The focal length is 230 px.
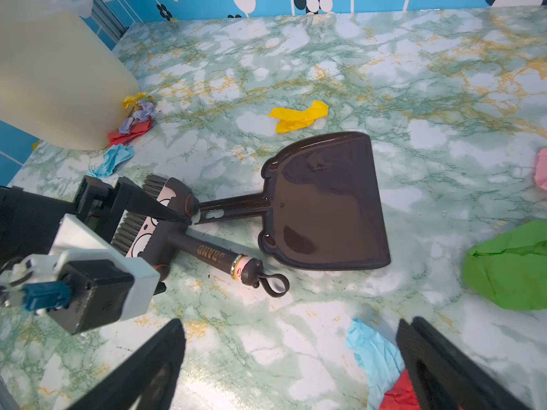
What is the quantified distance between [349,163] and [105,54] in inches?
19.23

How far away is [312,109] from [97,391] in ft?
1.083

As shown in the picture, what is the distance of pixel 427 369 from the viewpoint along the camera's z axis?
6.8 centimetres

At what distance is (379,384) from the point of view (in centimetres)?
19.5

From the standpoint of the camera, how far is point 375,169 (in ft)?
0.902

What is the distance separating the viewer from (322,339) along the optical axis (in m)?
0.234

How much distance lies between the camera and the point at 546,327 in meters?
0.174

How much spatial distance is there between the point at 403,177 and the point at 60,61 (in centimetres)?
53.4

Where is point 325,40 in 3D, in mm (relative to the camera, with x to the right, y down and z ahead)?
(93, -270, 385)

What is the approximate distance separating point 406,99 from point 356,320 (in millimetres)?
270

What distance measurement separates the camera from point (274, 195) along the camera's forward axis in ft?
1.002

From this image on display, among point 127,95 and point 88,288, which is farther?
point 127,95

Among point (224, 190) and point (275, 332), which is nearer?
point (275, 332)

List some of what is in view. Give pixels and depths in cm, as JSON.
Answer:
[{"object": "light blue scrap", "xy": [374, 351], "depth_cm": 19.8}]

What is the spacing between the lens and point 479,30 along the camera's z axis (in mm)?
288

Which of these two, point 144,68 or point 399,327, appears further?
point 144,68

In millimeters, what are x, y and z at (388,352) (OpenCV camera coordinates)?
(102, 122, 196)

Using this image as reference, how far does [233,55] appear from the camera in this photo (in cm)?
46.0
